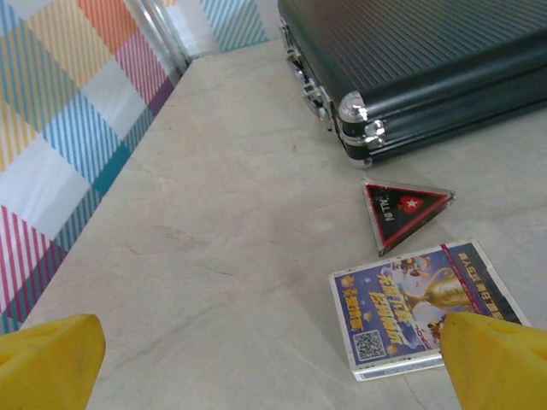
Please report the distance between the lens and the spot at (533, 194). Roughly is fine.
0.22 metres
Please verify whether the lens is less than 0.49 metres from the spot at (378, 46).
yep
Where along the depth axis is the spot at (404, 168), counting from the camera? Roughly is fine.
0.27 metres
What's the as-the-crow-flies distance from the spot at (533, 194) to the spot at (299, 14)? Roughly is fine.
0.28 metres
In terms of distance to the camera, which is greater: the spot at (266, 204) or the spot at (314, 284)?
the spot at (266, 204)
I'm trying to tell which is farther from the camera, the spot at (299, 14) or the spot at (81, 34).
the spot at (81, 34)
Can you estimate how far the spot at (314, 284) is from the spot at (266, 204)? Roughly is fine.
0.09 metres
